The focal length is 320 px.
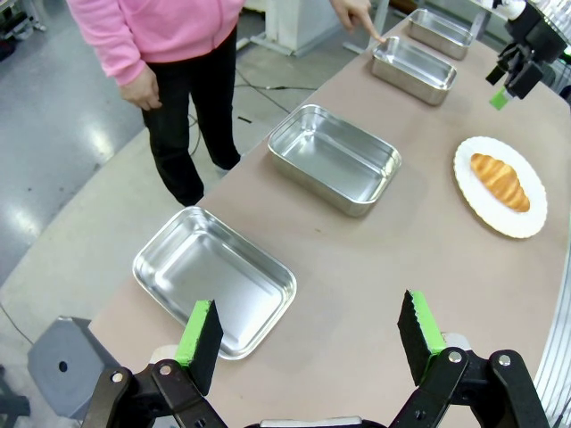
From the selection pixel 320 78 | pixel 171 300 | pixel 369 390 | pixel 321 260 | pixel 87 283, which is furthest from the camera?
pixel 320 78

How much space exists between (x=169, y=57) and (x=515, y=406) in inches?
35.40

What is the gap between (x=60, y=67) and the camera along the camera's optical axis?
2.087 meters

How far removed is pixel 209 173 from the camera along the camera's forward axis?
1610mm

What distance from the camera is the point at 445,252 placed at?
1.487 feet

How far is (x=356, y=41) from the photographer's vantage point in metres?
2.235

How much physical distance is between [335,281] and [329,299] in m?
0.026

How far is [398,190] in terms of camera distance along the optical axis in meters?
0.504

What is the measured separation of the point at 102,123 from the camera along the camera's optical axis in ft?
5.838

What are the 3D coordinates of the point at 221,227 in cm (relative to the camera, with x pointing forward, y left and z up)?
(40.7, 8.1, -1.2)

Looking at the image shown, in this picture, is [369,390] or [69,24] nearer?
[369,390]

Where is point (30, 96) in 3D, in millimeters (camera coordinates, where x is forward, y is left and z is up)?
(1929, 2090, 1002)

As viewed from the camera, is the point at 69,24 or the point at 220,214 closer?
the point at 220,214

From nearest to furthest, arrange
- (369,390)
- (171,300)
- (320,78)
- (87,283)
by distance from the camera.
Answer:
(369,390), (171,300), (87,283), (320,78)

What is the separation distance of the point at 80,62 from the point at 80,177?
1299 mm

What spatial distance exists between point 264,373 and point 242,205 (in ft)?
0.789

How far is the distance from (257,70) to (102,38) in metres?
1.603

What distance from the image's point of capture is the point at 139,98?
28.13 inches

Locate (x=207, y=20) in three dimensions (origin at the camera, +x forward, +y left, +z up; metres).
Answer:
(0.681, 0.193, 0.491)

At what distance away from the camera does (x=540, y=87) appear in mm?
707

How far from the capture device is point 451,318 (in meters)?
0.405

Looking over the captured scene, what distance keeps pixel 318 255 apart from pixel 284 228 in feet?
0.207

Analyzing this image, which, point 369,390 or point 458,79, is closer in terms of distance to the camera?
point 369,390
